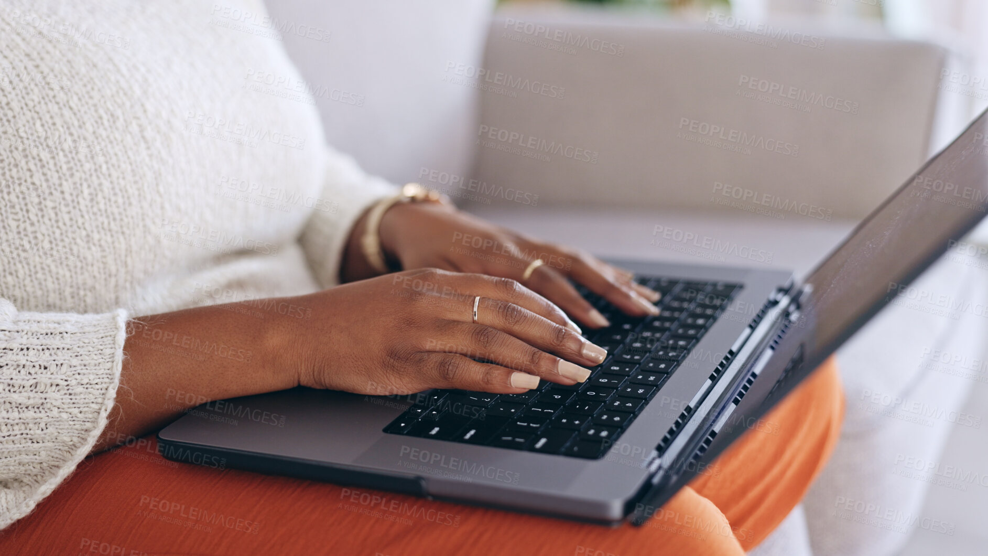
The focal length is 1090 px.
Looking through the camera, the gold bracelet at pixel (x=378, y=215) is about 761 mm away.
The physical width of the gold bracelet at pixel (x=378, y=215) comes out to 64 mm.
